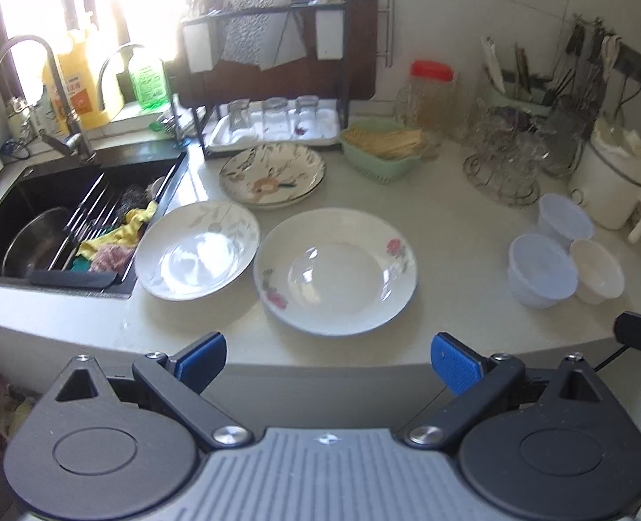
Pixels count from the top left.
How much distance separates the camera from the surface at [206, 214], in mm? 505 millimetres
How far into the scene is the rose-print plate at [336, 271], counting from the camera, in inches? 17.7 inches
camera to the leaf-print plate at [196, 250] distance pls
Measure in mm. 483 millimetres
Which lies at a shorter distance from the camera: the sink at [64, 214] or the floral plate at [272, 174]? the floral plate
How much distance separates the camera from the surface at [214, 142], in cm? 65.9 centimetres
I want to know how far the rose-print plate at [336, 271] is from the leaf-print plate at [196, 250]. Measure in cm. 21.5 centimetres
